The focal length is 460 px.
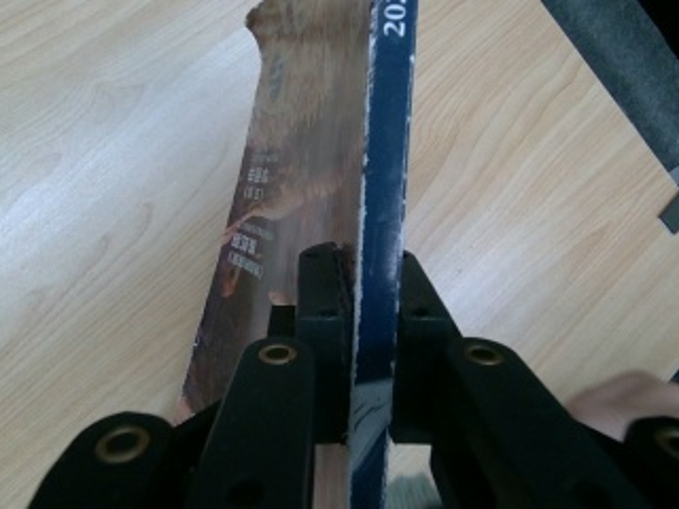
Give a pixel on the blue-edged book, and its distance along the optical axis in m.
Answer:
(382, 128), 0.070 m

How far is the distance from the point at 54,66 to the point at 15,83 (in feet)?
0.080

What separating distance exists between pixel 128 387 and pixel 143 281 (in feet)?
0.214

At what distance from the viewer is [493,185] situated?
0.356 metres

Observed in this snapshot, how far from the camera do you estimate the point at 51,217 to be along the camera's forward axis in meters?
0.265

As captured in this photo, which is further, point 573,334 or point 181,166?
point 573,334

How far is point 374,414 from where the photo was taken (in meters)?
0.076

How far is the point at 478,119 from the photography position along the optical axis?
35.6 centimetres

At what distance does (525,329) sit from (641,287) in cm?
11.6

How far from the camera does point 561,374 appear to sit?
36.1cm

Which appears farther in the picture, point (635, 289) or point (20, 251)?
point (635, 289)

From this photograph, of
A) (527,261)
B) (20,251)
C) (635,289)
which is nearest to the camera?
(20,251)

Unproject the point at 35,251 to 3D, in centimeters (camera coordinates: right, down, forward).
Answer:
(-18.2, -0.2, 26.1)

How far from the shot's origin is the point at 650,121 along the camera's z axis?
4.190 ft

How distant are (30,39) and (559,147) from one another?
382 millimetres

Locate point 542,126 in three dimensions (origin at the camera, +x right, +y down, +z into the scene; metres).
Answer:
(0.159, -0.101, 0.373)

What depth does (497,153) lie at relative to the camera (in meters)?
0.359

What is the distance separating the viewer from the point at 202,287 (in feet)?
0.946
